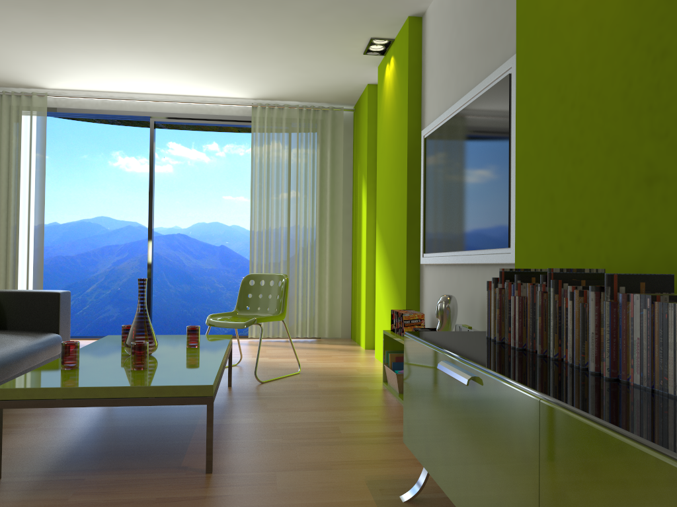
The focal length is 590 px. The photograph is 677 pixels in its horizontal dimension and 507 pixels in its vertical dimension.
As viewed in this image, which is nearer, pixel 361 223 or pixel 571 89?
pixel 571 89

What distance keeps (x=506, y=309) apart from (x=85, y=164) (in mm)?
11632

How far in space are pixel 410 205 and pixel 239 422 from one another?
198cm

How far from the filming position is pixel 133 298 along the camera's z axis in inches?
479

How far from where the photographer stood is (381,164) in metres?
5.10

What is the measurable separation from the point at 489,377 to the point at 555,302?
332 mm

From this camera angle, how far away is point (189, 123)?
6505 millimetres

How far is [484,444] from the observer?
138cm

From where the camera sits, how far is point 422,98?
4.21 metres

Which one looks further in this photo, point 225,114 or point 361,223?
point 225,114

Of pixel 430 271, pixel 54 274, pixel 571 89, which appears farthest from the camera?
pixel 54 274

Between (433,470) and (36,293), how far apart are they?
327 centimetres

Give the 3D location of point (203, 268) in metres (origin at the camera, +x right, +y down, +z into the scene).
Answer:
(-2.87, 0.32, 12.51)

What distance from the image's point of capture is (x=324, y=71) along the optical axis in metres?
5.47

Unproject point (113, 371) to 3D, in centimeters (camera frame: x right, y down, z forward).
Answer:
(-98, 52, 256)

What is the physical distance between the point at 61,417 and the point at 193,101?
13.4 ft

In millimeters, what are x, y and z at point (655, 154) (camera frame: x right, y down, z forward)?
(847, -264, 1566)

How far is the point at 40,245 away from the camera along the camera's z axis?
20.0 feet

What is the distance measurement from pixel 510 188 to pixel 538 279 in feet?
2.99

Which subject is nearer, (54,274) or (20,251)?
(20,251)

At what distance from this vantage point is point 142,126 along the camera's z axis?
1228cm

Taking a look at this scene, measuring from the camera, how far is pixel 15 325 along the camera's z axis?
3987mm

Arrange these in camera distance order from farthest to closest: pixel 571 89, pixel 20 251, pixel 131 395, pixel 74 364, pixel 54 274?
pixel 54 274 > pixel 20 251 > pixel 74 364 > pixel 131 395 > pixel 571 89
